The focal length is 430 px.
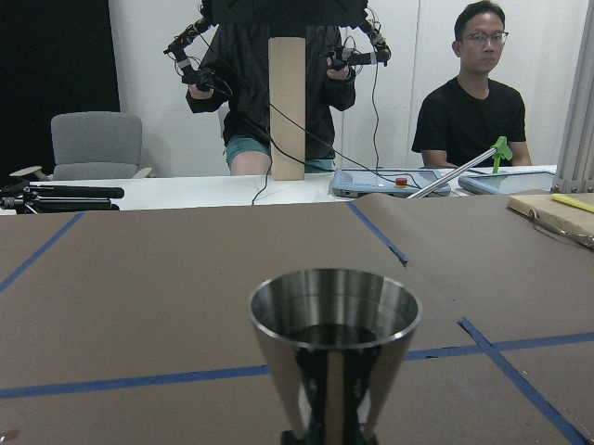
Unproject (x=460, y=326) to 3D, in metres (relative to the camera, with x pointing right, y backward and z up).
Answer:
(0.132, -0.350, -0.083)

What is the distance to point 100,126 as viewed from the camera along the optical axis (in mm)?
2101

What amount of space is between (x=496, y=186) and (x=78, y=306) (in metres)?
1.01

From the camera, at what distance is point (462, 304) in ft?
1.26

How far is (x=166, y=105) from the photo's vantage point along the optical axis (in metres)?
2.34

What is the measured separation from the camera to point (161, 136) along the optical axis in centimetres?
239.3

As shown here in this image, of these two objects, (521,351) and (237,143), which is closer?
(521,351)

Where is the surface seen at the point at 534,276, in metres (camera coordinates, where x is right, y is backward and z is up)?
(0.240, -0.437, -0.053)

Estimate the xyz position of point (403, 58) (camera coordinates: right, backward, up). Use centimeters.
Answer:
(61.9, -252.8, 97.5)

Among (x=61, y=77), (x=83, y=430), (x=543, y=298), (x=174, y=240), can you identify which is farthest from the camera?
(x=61, y=77)

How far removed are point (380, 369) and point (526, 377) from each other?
0.656 feet

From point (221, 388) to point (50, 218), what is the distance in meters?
0.47

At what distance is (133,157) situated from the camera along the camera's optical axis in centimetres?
214.0

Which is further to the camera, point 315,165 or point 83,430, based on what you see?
point 315,165

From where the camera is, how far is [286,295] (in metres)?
0.18

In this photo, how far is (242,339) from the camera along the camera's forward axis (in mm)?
332

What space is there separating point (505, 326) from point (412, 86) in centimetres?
247.1

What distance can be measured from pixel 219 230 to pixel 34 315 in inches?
9.61

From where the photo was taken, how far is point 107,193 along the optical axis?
3.013 feet

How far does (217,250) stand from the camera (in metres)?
0.50

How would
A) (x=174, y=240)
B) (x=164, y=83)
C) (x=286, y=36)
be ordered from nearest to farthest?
1. (x=174, y=240)
2. (x=286, y=36)
3. (x=164, y=83)

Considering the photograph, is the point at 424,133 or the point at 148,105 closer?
the point at 424,133

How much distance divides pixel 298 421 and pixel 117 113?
7.309ft
